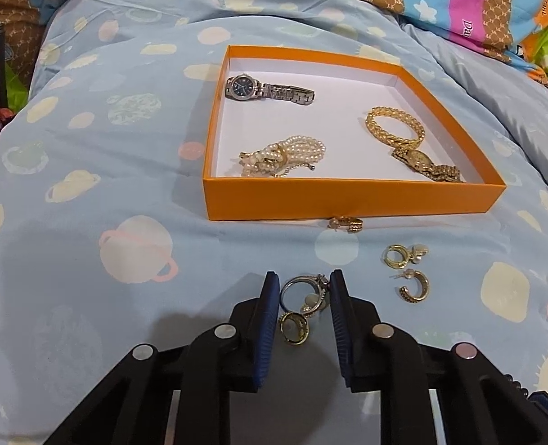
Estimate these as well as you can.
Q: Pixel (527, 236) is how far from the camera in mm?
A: approximately 160 millimetres
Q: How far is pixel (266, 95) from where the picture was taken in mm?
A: approximately 230 millimetres
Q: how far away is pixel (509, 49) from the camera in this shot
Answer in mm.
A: approximately 450 millimetres
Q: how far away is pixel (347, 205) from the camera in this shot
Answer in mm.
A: approximately 146 millimetres
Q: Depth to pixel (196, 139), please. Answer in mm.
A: approximately 188 millimetres
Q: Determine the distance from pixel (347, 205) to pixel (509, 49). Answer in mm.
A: approximately 839 millimetres
